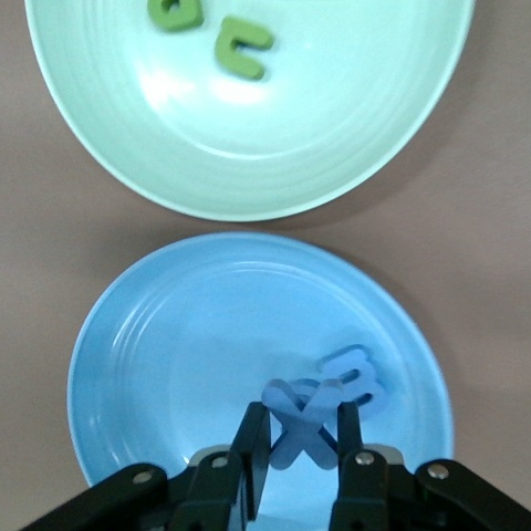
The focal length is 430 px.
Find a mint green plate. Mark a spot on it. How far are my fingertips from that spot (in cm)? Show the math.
Where the fingertips would meet: at (302, 423), depth: about 16.4 cm
Mint green plate: at (214, 144), depth: about 22.7 cm
Forward = object depth - fingertip depth = 22.7 - 16.4 = 6.3 cm
Right of the fingertips: about -5.1 cm
Down from the fingertips: about -12.5 cm
Straight-line distance = sqrt(forward^2 + right^2 + down^2) = sqrt(6.3^2 + (-5.1)^2 + (-12.5)^2) = 14.9 cm
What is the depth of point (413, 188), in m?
0.216
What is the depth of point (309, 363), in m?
0.235
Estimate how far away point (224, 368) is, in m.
0.245
